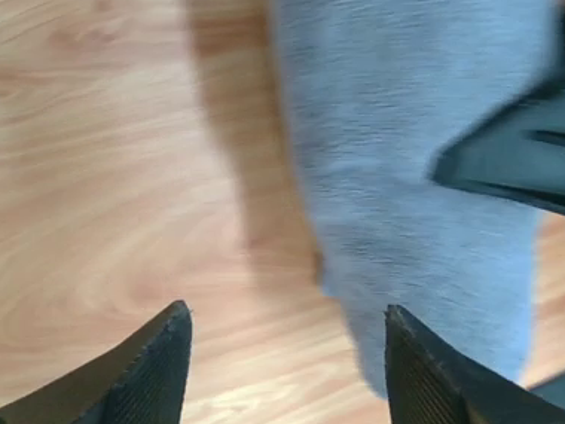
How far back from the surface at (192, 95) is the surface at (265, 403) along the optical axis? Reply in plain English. Compared with the surface at (192, 95), the surface at (265, 403) is farther from the lens by 0.068 metres.
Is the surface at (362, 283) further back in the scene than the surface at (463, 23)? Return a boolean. True
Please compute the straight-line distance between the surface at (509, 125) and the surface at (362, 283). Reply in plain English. The surface at (509, 125) and the surface at (362, 283) sit about 0.079 metres from each other.
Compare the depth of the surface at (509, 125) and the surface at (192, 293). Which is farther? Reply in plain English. Comparing the surface at (192, 293) and the surface at (509, 125), the more distant object is the surface at (192, 293).
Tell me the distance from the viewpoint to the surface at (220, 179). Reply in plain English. The distance from the camera to the surface at (220, 179) is 0.252 metres.
